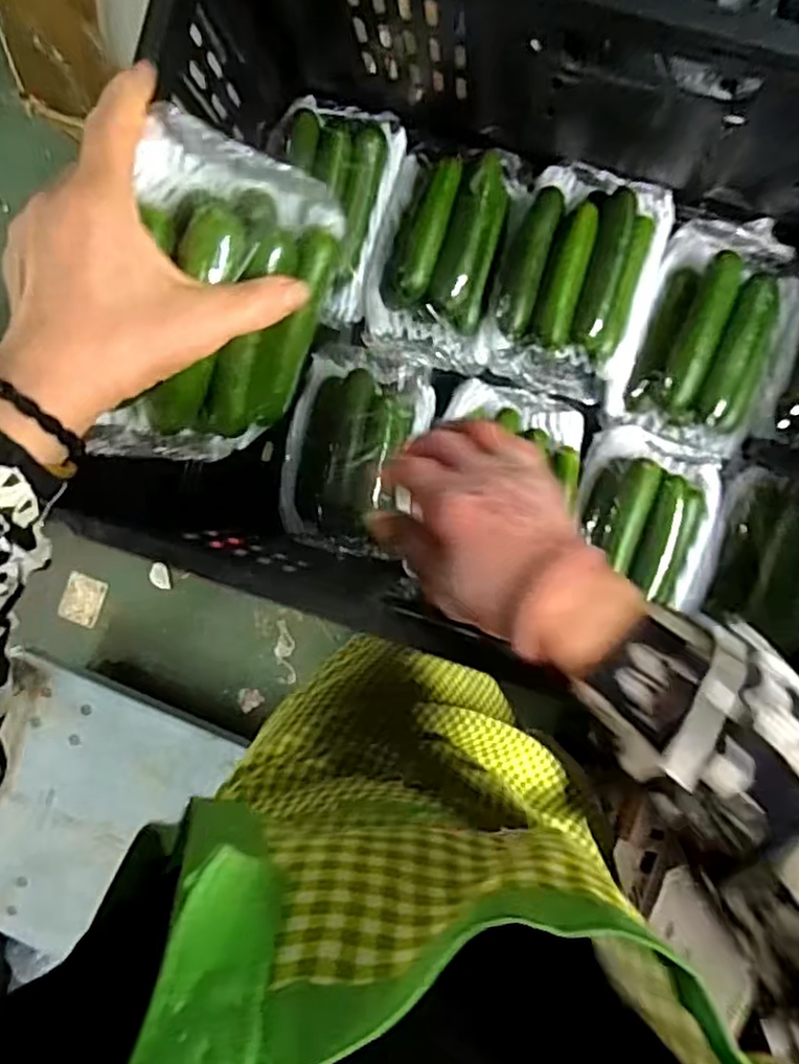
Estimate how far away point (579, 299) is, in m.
0.54
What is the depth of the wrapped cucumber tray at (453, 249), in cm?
58.1
